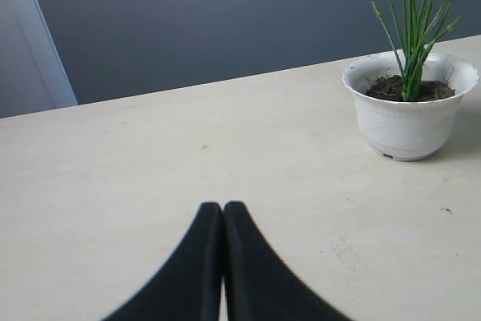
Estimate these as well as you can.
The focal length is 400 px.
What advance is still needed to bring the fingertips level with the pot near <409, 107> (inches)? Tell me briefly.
11.5 in along the approach axis.
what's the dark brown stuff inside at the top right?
soil in a white pot
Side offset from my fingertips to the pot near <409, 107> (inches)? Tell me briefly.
Around 7.6 in right.
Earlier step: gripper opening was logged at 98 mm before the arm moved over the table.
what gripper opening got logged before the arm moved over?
The gripper opening was logged at 98 mm.
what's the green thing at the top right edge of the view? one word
plant
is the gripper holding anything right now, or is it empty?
empty, nothing held
